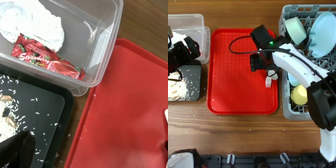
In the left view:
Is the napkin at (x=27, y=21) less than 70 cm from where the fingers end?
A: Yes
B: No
A
